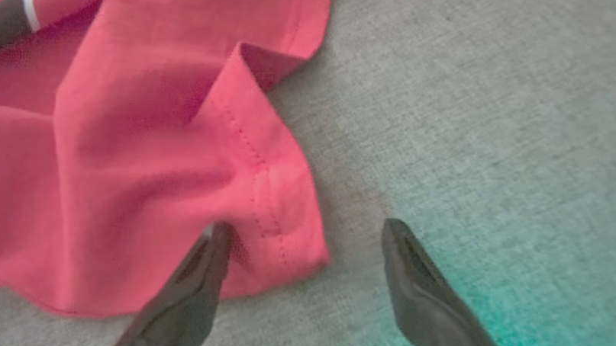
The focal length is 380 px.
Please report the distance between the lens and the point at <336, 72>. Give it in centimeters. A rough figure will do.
14
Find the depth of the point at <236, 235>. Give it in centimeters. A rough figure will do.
10
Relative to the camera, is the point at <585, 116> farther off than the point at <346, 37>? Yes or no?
No
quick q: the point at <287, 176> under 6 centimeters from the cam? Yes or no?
No
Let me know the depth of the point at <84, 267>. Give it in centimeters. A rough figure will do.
10
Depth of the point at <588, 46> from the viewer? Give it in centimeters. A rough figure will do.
12
